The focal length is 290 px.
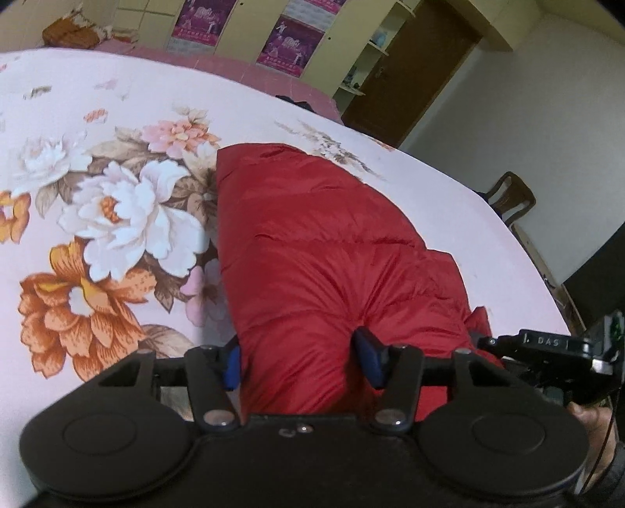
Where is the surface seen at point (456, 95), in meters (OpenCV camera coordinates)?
(1.672, -1.870, 2.521)

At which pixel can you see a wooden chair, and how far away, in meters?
[511, 196], 1.886 meters

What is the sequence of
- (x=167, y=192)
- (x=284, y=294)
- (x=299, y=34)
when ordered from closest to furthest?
1. (x=284, y=294)
2. (x=167, y=192)
3. (x=299, y=34)

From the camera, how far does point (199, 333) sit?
0.169m

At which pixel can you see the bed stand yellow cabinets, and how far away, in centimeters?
(242, 23), 163.6 centimeters

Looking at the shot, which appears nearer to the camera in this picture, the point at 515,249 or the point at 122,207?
the point at 122,207

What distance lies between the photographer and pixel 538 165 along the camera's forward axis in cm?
166.3

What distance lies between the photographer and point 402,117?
2.902 m

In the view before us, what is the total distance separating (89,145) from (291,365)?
11.15 inches

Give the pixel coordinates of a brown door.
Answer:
(414,77)

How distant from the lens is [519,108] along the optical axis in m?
1.795

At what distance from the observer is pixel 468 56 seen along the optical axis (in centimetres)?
227.5

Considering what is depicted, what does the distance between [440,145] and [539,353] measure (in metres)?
3.132

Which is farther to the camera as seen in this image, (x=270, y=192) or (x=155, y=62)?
(x=155, y=62)

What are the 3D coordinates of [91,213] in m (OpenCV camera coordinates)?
(-0.163, -0.038, 0.175)

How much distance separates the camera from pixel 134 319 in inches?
5.94

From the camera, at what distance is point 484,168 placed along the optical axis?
2.185 metres

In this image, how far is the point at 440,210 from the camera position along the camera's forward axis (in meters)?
0.537

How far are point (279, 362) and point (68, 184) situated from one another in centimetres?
22.6

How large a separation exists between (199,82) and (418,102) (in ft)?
10.292
